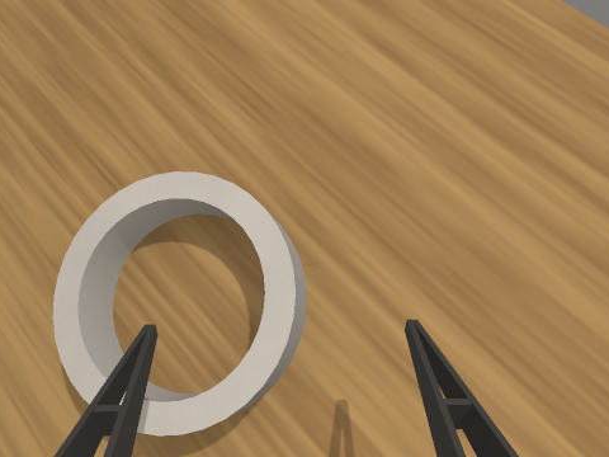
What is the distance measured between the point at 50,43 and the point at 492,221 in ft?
0.78

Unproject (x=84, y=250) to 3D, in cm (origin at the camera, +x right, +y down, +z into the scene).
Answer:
(-8.9, 0.9, 18.0)

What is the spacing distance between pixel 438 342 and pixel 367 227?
0.167 feet

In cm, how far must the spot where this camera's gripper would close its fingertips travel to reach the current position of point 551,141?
13.1

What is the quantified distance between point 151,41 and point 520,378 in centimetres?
22.2

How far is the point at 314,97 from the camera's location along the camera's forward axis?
0.670 ft

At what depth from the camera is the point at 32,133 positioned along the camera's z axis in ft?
0.75

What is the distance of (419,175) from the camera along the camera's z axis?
7.40 inches

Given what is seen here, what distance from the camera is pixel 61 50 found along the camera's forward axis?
236 millimetres

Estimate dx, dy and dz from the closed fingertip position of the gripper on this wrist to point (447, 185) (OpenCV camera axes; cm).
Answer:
(6.3, -4.4, 5.8)

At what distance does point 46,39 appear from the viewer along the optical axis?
0.24 meters

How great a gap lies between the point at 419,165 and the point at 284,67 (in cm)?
7.7

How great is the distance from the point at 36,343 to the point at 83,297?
46 mm

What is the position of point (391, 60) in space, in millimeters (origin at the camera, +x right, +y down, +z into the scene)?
(38, -74, 202)

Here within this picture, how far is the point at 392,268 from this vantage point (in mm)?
181

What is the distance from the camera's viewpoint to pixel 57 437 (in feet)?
0.62

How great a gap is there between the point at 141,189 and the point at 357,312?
99mm

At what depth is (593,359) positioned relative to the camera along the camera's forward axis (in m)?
0.16

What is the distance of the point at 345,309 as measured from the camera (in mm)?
181

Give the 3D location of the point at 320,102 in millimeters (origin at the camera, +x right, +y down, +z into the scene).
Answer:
(7, -56, 203)
